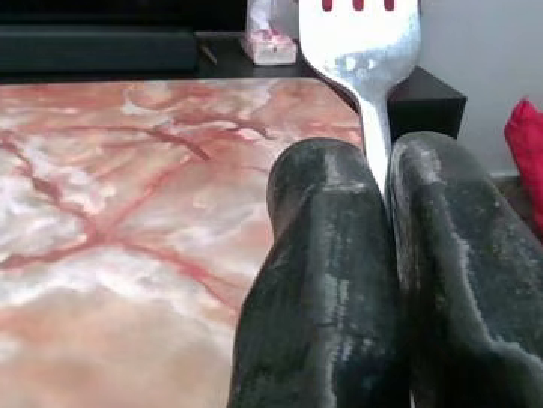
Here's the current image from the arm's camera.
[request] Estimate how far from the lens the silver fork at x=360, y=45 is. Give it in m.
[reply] 0.116 m
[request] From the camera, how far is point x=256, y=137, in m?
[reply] 0.599 m
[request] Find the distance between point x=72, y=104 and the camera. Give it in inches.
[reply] 25.2 in
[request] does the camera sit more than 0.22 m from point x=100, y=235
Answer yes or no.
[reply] yes
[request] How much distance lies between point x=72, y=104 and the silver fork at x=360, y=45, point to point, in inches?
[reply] 22.7 in
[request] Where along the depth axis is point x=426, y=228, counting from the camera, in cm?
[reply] 7.0 cm
